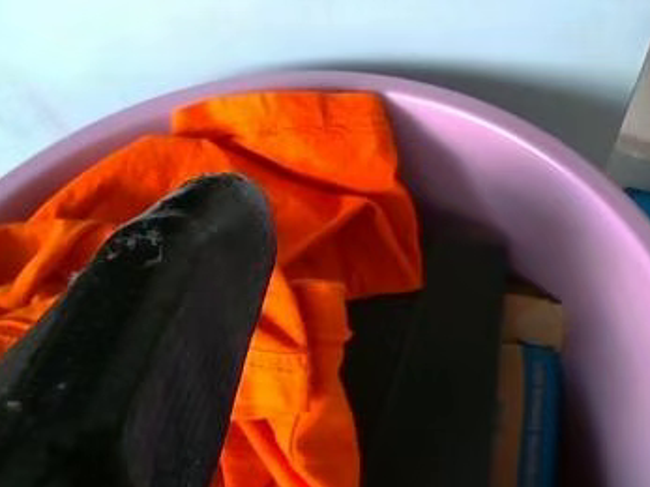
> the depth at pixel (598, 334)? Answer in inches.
12.7 inches
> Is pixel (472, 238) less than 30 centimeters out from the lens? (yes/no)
no
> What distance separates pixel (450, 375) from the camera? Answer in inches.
12.5 inches
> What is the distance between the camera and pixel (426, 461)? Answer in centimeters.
29.9 centimeters
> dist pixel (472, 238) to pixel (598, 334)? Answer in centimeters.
7.2 centimeters
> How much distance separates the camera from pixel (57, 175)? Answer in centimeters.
32.5 centimeters
